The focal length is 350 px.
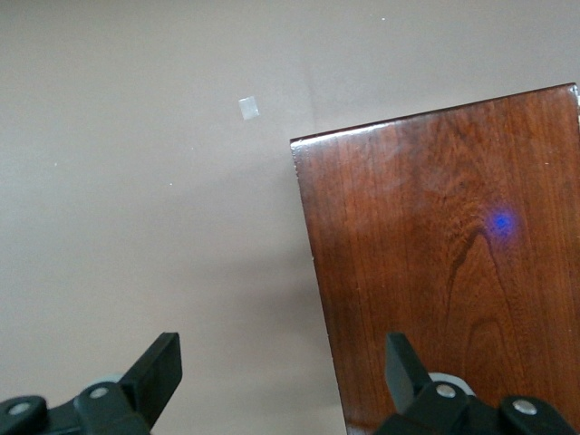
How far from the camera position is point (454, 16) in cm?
49.0

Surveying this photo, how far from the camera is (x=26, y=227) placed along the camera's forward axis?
1.823 feet

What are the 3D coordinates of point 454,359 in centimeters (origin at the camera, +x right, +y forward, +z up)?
(15.9, 34.3, -13.6)

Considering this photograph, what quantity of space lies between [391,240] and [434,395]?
0.231 meters

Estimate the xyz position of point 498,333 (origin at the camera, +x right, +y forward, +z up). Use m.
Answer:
(0.200, 0.338, -0.108)

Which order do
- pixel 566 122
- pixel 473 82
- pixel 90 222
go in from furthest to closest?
pixel 90 222, pixel 473 82, pixel 566 122

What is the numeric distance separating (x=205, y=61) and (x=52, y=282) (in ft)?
1.408

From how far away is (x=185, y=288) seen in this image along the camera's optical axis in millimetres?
559

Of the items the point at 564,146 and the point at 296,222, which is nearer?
the point at 564,146

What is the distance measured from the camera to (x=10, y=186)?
1.795 ft

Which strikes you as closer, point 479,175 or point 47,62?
point 479,175

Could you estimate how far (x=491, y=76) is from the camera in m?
0.500

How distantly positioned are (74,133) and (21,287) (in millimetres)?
270

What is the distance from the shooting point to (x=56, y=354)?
584mm

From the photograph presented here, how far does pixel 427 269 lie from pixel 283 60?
0.359 meters

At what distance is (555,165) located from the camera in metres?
0.314

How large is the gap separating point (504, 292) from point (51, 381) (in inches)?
27.32

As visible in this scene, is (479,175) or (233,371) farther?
(233,371)

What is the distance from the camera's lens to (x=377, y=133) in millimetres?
315

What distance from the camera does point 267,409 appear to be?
22.93 inches

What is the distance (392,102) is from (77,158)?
48.4cm

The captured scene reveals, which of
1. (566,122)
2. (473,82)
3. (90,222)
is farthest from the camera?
(90,222)

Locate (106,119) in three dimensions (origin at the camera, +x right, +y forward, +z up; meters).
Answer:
(-0.282, 0.527, 0.155)
